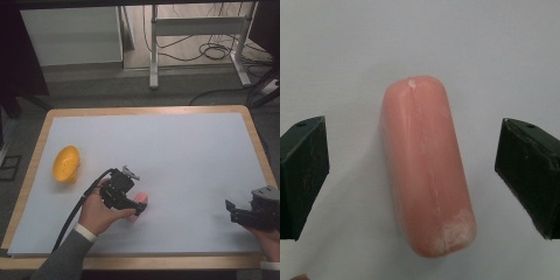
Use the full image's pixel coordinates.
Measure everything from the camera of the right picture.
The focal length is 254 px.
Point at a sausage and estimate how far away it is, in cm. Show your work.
Pixel: (428, 166)
Edge pixels: (406, 79), (443, 255)
Size in pixels = sqrt((443 - 406)^2 + (255 - 79)^2) = 180 px
Real size: about 7.5 cm
Distance from the camera = focal length * real size / size in pixels = 254 * 7.5 / 180 = 10.6 cm
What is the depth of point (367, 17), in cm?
17.3
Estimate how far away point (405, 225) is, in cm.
10.9
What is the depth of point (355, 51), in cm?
16.8
